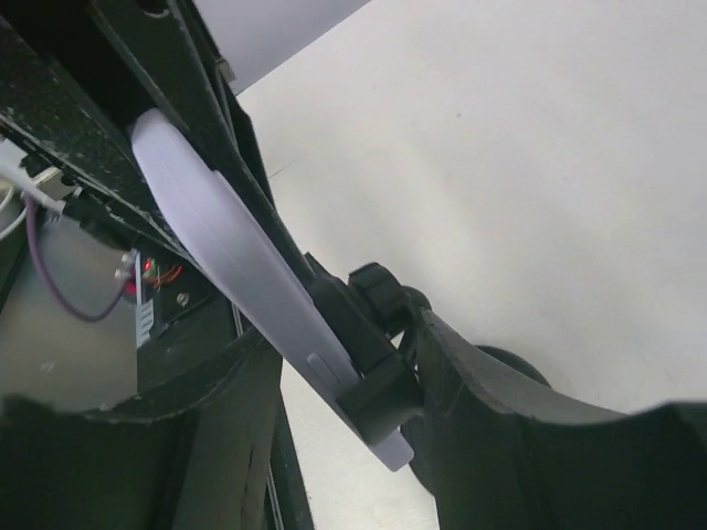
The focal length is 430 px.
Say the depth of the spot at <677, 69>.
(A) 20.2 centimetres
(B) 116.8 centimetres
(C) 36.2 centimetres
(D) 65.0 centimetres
(C)
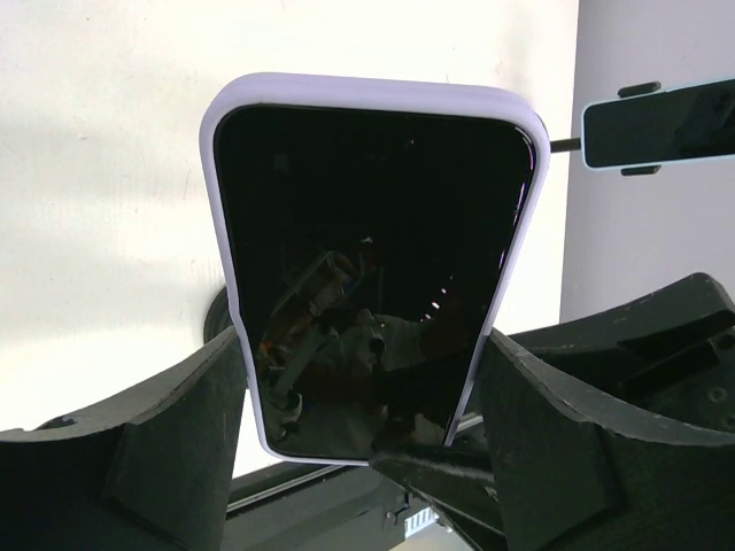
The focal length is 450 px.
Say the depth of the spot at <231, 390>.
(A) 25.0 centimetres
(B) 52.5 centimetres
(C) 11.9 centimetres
(C)
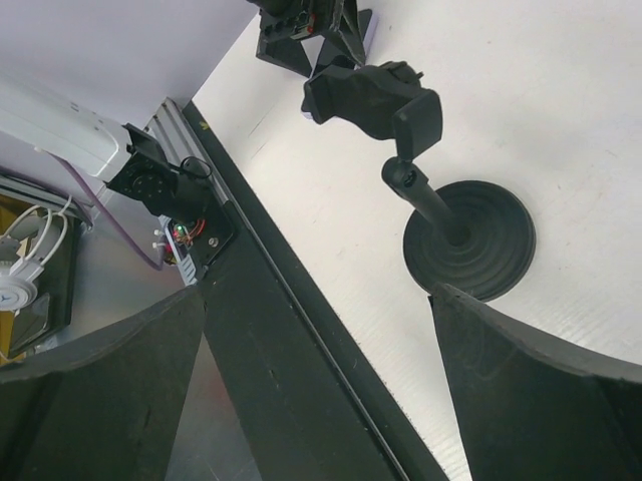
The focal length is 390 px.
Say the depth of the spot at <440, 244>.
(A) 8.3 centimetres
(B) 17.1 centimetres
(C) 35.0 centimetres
(C)
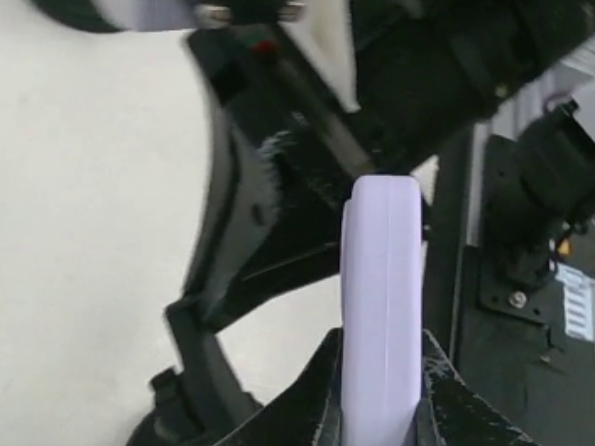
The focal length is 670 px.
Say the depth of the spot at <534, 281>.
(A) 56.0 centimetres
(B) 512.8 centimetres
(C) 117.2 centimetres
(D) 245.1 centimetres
(A)
